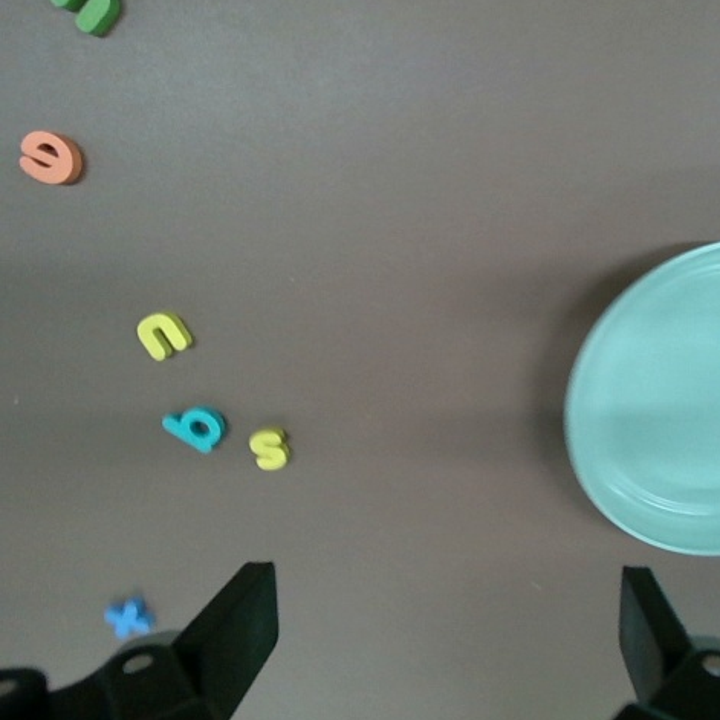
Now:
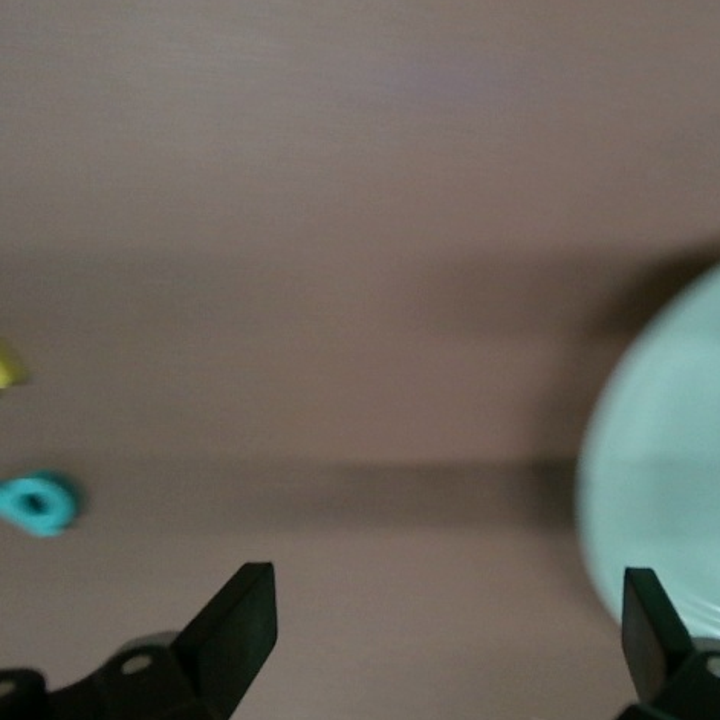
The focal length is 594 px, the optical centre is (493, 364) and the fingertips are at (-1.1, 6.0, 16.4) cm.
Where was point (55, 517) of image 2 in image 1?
[213, 438]
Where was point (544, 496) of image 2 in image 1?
[546, 428]
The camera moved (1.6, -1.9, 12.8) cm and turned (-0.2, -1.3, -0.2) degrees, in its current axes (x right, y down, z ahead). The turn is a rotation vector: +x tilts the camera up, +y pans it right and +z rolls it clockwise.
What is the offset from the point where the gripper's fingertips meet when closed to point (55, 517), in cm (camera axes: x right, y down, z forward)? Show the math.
Match in image 1: (213, 438)
Lens distortion: small
Corrected for the turn = (213, 438) rotated by (0.2, 1.3, 0.2) degrees = (229, 434)
Disparity in x = 229 - 55 = 174 px
Pixels from centre = 229 - 493 = -264 px
Depth = (focal length · move right - pixels from centre · move ahead) / disparity = (594 · 1.6 - (-264) · 12.8) / 174 = (950.4 - (-3379.2)) / 174 = 4329.6 / 174 = 24.9 cm
Right of the camera ≈ -18.6 cm
Down from the camera ≈ 6.5 cm
Offset = (right, down, depth) - fingertips = (-18.6, 6.5, 24.9) - (-1.1, 6.0, 16.4) = (-17.5, 0.5, 8.5) cm
Is that point where the fingertips would close? no
